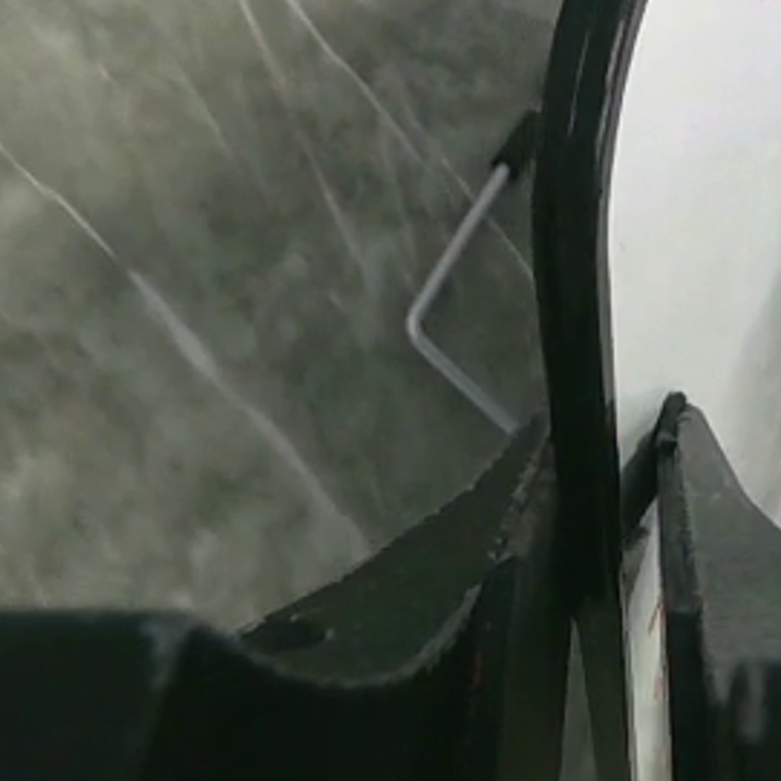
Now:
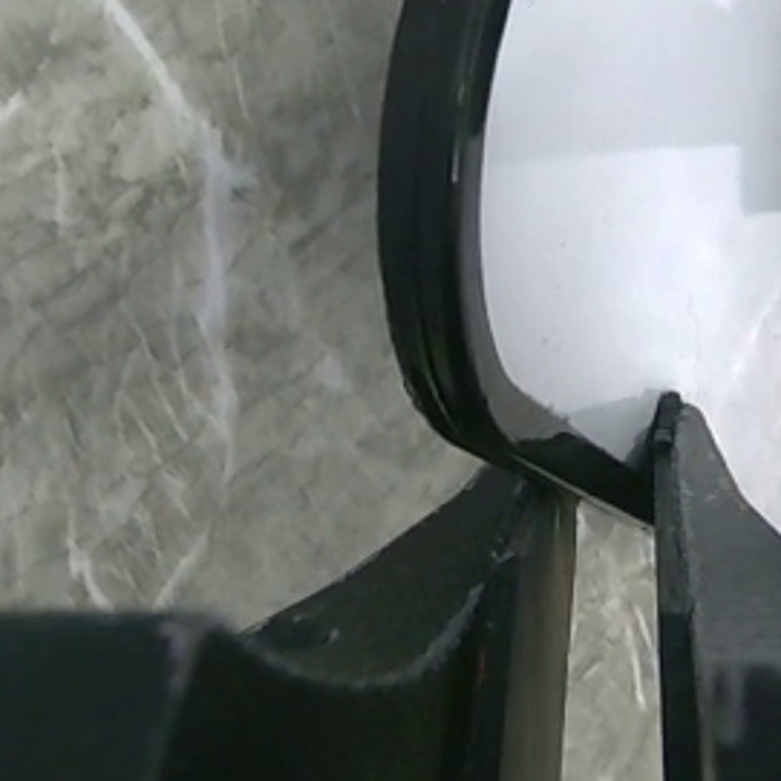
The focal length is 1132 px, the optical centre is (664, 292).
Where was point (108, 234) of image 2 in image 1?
hidden
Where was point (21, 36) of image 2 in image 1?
[206, 477]
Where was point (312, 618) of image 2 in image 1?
on the gripper
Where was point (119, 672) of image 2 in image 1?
on the gripper
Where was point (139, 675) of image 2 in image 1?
on the gripper
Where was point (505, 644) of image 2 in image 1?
on the gripper
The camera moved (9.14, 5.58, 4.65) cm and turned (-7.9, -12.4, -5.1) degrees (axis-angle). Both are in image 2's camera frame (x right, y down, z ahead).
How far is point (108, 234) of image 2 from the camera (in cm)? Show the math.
In image 1: hidden, so can't triangulate
Depth by eye ≈ 25.7 cm
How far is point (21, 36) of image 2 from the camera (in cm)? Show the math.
In image 1: (206, 477)
Lens distortion: too large to triangulate
Depth by eye ≈ 25.0 cm
